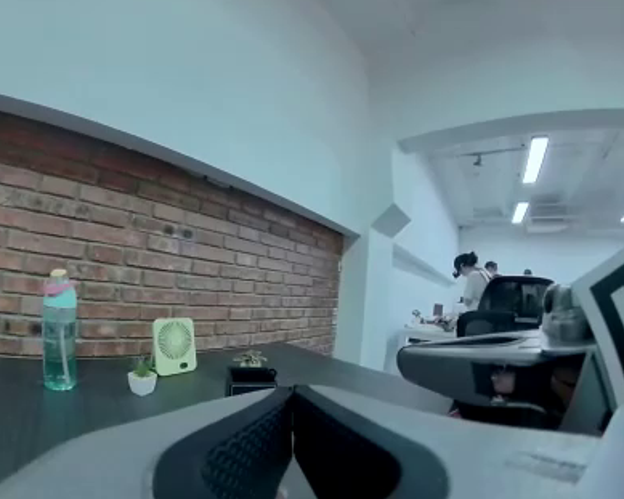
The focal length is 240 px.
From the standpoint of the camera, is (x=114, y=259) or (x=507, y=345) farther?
(x=114, y=259)

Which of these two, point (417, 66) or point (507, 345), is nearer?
point (507, 345)

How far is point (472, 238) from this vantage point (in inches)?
222.88

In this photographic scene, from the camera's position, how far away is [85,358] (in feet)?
1.702

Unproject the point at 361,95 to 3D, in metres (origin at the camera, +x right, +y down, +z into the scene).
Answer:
(0.405, -1.240, 1.778)

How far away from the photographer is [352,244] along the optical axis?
5.336 feet

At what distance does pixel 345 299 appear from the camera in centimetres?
157.7

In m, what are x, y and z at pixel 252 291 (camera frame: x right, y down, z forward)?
(-0.269, 0.188, 1.061)

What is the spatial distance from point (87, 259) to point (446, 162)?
4378mm

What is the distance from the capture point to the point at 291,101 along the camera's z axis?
1.112m

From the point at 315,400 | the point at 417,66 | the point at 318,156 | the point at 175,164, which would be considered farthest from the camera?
the point at 417,66

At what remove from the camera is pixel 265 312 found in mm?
1115

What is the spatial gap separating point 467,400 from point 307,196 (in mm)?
1122

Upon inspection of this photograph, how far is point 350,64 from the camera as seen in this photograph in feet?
5.522

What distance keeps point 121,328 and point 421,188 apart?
3248mm

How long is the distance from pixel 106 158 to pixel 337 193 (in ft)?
3.677

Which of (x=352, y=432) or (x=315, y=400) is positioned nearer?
(x=352, y=432)

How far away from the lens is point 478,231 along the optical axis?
18.356ft

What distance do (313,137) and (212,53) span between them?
633 mm

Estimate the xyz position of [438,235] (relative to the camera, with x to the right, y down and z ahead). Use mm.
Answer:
(2041, -252, 3689)

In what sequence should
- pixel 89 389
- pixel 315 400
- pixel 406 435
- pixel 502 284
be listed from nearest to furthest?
1. pixel 406 435
2. pixel 315 400
3. pixel 89 389
4. pixel 502 284

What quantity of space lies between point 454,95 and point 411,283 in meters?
2.114

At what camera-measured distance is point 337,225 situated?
141.8 centimetres
